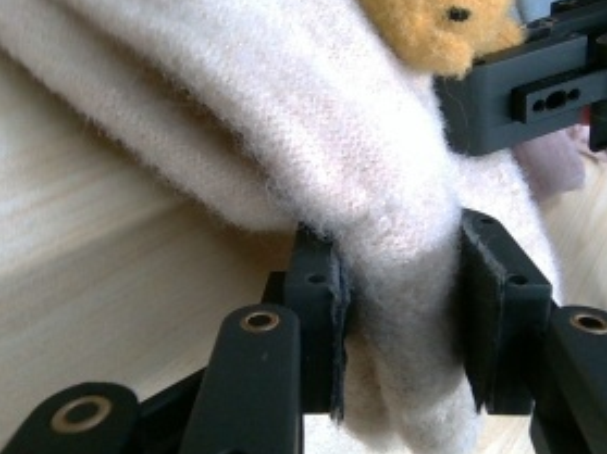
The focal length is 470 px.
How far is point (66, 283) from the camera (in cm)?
9.9
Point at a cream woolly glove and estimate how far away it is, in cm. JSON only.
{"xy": [218, 55], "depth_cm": 7.6}
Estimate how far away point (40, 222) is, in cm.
9.9
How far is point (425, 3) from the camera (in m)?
0.097
